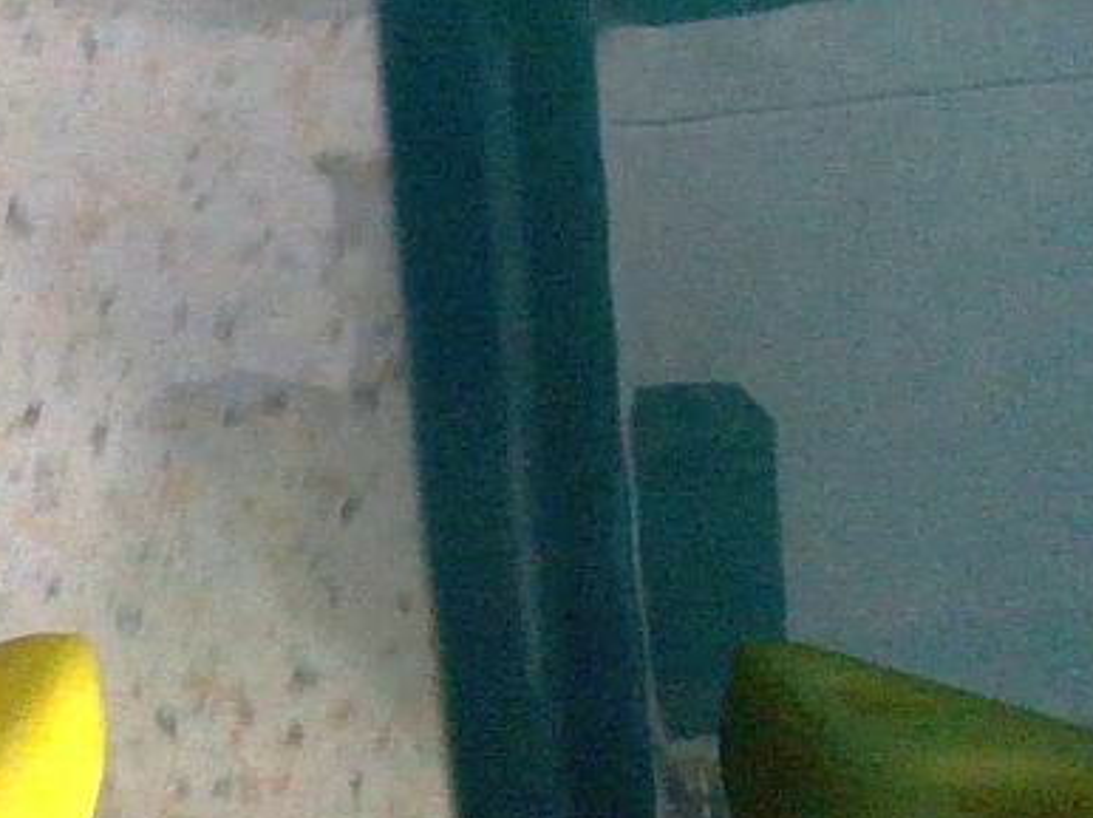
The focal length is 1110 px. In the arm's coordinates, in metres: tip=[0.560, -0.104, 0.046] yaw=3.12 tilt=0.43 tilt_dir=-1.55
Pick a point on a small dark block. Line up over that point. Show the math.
Small dark block: at (706, 519)
Going straight down, the gripper lands at: (415, 595)
Gap right in the image ≈ 0.031 m
Gap up in the image ≈ 0.009 m
Image right, in the arm's axes = (cos(yaw), sin(yaw)) = (cos(3.12), sin(3.12)) = (-1.000, 0.022)
Image up, in the arm's axes = (-sin(yaw), cos(yaw)) = (-0.022, -1.000)
Move = gap right × image right + gap up × image up = 0.031 × (-1.000, 0.022) + 0.009 × (-0.022, -1.000) = (-0.031, -0.008) m
New position = tip + move = (0.560, -0.104) + (-0.031, -0.008) = (0.529, -0.112) m
Length of the move = √((-0.031)² + (-0.008)²) = 0.032 m
Lined up before moving (within 0.02 m)? 0.032 ≥ 0.02, so no
